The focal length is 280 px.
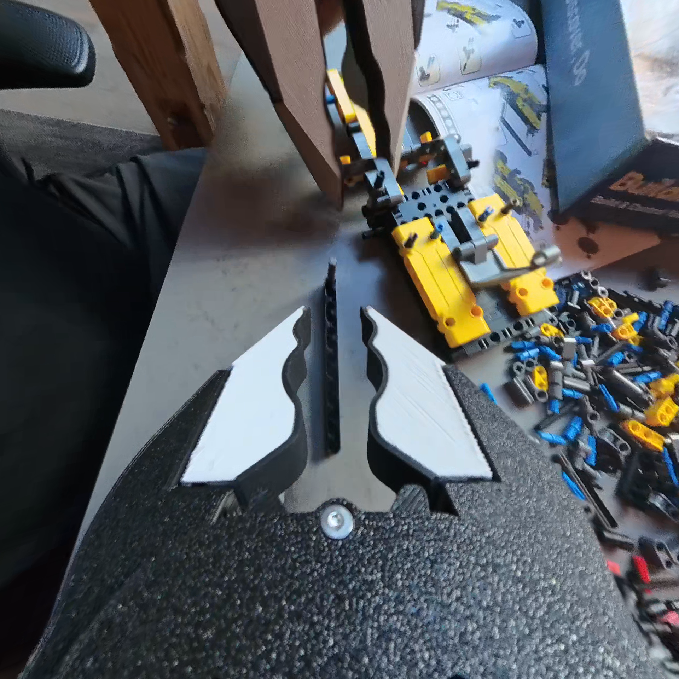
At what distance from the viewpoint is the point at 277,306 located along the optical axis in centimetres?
17.8

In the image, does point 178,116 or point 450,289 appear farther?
point 178,116

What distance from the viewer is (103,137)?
1000 millimetres

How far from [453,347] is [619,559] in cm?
14.8

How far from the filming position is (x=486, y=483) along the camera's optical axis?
62 millimetres

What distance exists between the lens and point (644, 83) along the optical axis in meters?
0.239

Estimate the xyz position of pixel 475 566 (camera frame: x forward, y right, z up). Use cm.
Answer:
(4.6, 2.2, -3.7)

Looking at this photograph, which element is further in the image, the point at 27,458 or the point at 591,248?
the point at 591,248

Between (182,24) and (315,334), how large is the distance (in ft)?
3.147

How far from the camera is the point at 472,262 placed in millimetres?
156

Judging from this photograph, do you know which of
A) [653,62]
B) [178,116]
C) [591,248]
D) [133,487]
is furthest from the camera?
[178,116]

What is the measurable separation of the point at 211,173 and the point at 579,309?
0.264 metres

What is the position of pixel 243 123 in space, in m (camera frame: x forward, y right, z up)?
(0.212, -0.071, 0.160)

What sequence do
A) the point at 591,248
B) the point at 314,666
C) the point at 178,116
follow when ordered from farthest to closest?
the point at 178,116
the point at 591,248
the point at 314,666

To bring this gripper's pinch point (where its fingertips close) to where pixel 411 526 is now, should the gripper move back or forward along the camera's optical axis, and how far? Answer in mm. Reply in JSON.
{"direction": "back", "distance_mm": 102}

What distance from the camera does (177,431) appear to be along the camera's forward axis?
7.3cm

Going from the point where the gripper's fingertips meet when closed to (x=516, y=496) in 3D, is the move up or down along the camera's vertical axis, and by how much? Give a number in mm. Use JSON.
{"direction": "down", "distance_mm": 47}

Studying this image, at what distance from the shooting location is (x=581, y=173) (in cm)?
18.6

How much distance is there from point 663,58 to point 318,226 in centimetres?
33.4

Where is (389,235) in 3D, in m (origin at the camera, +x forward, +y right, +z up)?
(0.182, 0.032, 0.067)

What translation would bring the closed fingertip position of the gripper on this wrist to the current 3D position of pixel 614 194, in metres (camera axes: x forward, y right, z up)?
(0.024, 0.171, 0.076)

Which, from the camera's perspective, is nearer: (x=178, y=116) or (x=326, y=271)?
(x=326, y=271)

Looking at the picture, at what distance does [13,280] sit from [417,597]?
0.237m

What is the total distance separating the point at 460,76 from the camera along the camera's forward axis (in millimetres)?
232

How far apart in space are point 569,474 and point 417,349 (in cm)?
13.7

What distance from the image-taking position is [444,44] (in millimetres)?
225

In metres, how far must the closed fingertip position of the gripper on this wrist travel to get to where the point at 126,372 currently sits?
0.174
